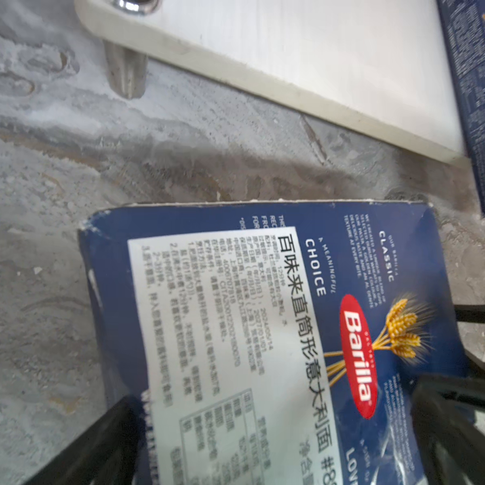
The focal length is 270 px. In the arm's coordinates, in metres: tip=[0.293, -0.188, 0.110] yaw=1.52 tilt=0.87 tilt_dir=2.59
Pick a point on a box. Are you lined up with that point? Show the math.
Box: pixel (276, 335)
Where the gripper would land if lowered vertically: (279, 401)
Offset right in the picture ≈ -0.001 m
Offset up in the picture ≈ 0.021 m
Picture right, in the arm's axes = (cos(yaw), sin(yaw)) = (cos(1.52), sin(1.52)) = (0.051, 0.999)
Picture up, in the arm's axes = (-sin(yaw), cos(yaw)) = (-0.999, 0.051)
Move = offset right × picture right + offset up × picture up = -0.001 × (0.051, 0.999) + 0.021 × (-0.999, 0.051) = (-0.021, 0.000) m
Target = tip + move = (0.293, -0.188) + (-0.021, 0.000) = (0.272, -0.188) m
Length of the move = √((-0.021)² + 0.000²) = 0.021 m
Lined up (within 0.02 m)? 0.021 ≥ 0.02, so no
